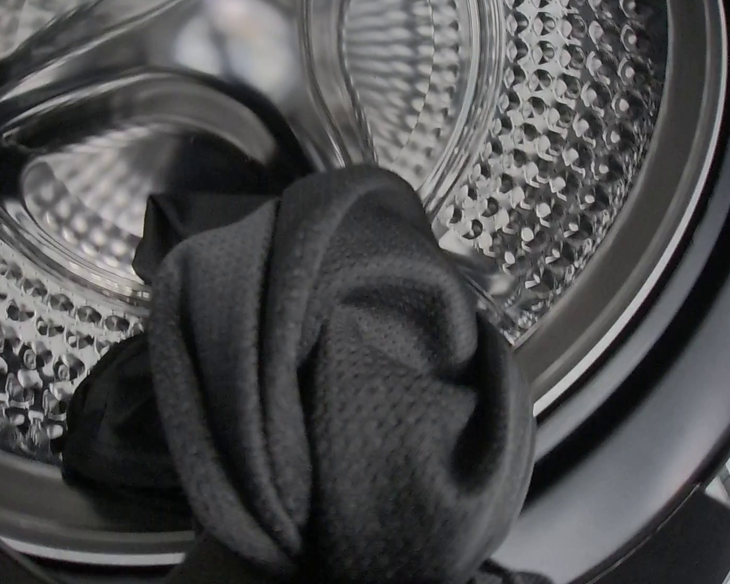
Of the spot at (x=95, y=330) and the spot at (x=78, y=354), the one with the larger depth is the spot at (x=95, y=330).
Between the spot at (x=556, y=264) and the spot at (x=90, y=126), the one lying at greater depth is the spot at (x=556, y=264).
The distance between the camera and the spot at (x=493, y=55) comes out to 21.8 cm.
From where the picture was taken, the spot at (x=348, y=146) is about 20.5 cm away.
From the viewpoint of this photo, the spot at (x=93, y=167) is 12.7 cm away.
